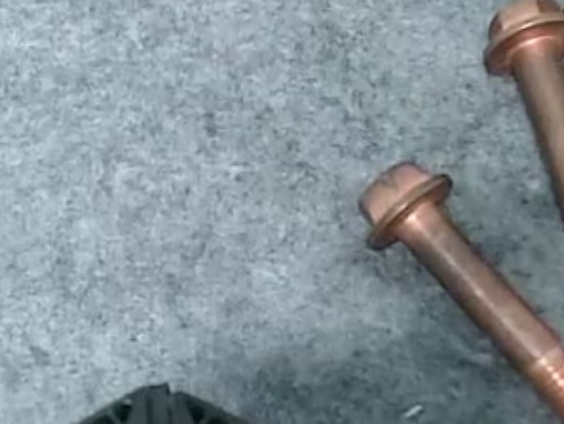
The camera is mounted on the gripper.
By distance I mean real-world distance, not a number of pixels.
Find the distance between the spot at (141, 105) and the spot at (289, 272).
~5.5 cm.
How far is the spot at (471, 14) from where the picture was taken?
~21.1 cm.
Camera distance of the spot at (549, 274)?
~17.9 cm.
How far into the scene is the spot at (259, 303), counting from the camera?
~17.6 cm.
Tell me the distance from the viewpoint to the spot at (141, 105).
~19.9 cm.
